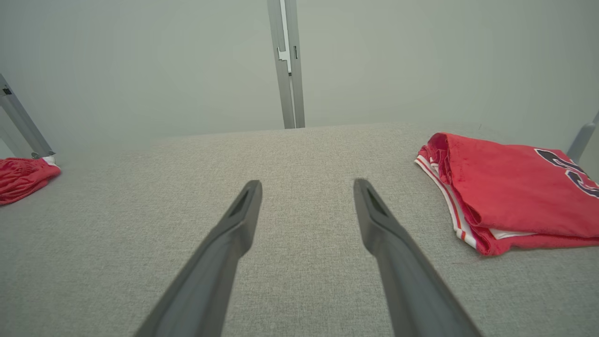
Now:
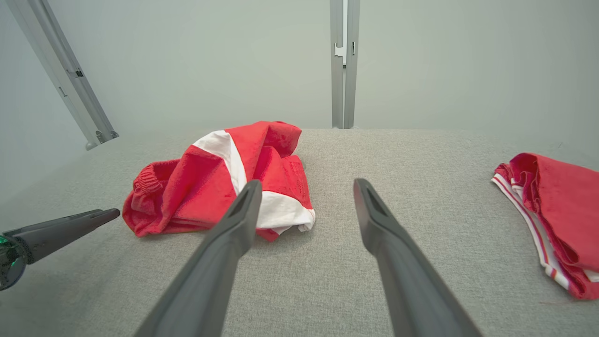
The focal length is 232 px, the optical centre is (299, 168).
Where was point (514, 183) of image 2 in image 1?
[432, 161]
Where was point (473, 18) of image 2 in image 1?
[400, 20]
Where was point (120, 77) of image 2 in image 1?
[54, 92]
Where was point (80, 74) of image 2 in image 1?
[8, 91]
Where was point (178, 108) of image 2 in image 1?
[121, 121]
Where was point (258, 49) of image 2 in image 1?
[202, 56]
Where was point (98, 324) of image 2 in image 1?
out of view
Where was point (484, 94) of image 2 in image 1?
[418, 89]
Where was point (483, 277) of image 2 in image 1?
hidden
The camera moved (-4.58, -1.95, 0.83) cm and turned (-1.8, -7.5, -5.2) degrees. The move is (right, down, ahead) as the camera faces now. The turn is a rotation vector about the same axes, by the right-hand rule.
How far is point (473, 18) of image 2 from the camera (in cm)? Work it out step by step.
Match in image 1: (400, 20)
Lens distortion: too large to triangulate
Depth ≈ 56.8 cm
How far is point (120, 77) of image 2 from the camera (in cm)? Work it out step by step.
Match in image 1: (54, 92)
Lens distortion: too large to triangulate
Depth ≈ 86.6 cm
